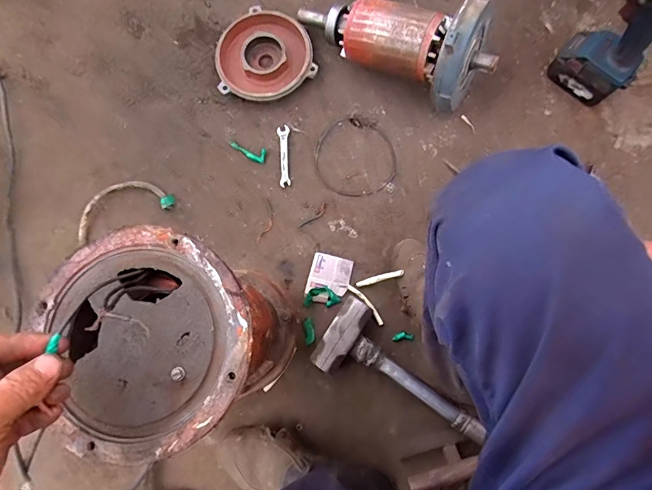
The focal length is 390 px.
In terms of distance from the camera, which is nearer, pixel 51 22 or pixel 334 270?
pixel 334 270

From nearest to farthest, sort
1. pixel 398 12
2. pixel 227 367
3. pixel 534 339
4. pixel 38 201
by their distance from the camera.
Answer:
1. pixel 534 339
2. pixel 227 367
3. pixel 398 12
4. pixel 38 201

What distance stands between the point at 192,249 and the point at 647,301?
1.074 feet

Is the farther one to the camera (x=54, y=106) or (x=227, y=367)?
(x=54, y=106)

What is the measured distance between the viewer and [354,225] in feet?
2.343

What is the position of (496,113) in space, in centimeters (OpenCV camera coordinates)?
(31.3, -24.2, 72.4)

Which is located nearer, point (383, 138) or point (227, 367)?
point (227, 367)

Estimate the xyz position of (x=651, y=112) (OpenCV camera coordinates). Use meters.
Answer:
(0.580, -0.236, 0.702)

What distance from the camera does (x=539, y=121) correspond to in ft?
2.386

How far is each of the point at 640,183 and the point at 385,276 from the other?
0.476 m

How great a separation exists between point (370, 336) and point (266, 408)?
213 millimetres

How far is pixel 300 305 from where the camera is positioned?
0.687 metres

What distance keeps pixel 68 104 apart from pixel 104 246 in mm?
581

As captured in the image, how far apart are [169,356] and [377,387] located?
0.414 metres

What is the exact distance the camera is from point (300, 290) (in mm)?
692

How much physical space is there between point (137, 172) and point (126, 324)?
1.621 feet

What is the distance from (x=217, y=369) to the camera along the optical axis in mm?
318

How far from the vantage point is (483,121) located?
72.6 centimetres

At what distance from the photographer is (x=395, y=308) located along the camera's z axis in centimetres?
68.0

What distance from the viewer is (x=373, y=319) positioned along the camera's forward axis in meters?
0.672

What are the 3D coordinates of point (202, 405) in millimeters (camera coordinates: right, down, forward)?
(-98, 127, 313)

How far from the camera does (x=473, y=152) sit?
0.716m

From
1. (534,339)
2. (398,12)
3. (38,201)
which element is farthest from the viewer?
(38,201)
